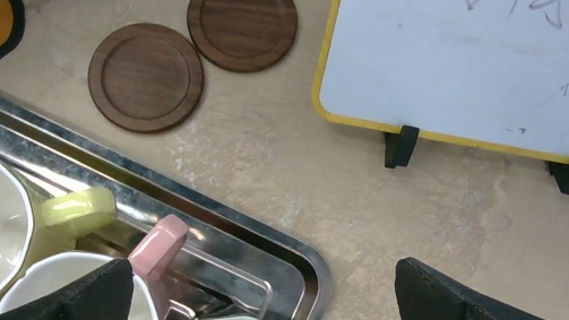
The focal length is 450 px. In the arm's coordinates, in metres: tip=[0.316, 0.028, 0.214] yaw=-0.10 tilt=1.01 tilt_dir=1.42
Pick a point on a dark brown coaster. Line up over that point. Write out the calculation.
Dark brown coaster: at (242, 13)
Spot straight below the gripper: (242, 270)
Offset right in the image ≈ -0.002 m
Offset up in the image ≈ 0.210 m
Image right, in the arm's axes = (cos(yaw), sin(yaw)) = (cos(-0.10), sin(-0.10)) = (0.995, -0.100)
Image up, in the arm's axes = (-sin(yaw), cos(yaw)) = (0.100, 0.995)
Move = offset right * image right + offset up * image up = -0.002 * (0.995, -0.100) + 0.210 * (0.100, 0.995) = (0.019, 0.209) m
Target = tip + move = (0.316, 0.028) + (0.019, 0.209) = (0.335, 0.237) m
Distance to move = sqrt(0.019^2 + 0.209^2) = 0.210 m
Lined up to begin with (within 0.02 m)? 0.210 >= 0.02, so no
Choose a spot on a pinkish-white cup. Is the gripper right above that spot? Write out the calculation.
Pinkish-white cup: at (160, 247)
Spot straight below the gripper: (242, 270)
Offset right in the image ≈ -0.049 m
Offset up in the image ≈ 0.012 m
Image right, in the arm's axes = (cos(yaw), sin(yaw)) = (cos(-0.10), sin(-0.10)) = (0.995, -0.100)
Image up, in the arm's axes = (-sin(yaw), cos(yaw)) = (0.100, 0.995)
Move = offset right * image right + offset up * image up = -0.049 * (0.995, -0.100) + 0.012 * (0.100, 0.995) = (-0.048, 0.017) m
Target = tip + move = (0.316, 0.028) + (-0.048, 0.017) = (0.268, 0.045) m
Distance to move = sqrt((-0.048)^2 + 0.017^2) = 0.051 m
Lined up (within 0.02 m)? 0.051 >= 0.02, so no
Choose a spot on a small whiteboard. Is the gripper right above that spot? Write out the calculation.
Small whiteboard: at (483, 44)
Spot straight below the gripper: (242, 270)
Offset right in the image ≈ 0.168 m
Offset up in the image ≈ 0.159 m
Image right, in the arm's axes = (cos(yaw), sin(yaw)) = (cos(-0.10), sin(-0.10)) = (0.995, -0.100)
Image up, in the arm's axes = (-sin(yaw), cos(yaw)) = (0.100, 0.995)
Move = offset right * image right + offset up * image up = 0.168 * (0.995, -0.100) + 0.159 * (0.100, 0.995) = (0.183, 0.141) m
Target = tip + move = (0.316, 0.028) + (0.183, 0.141) = (0.499, 0.169) m
Distance to move = sqrt(0.183^2 + 0.141^2) = 0.231 m
Lined up (within 0.02 m)? 0.231 >= 0.02, so no
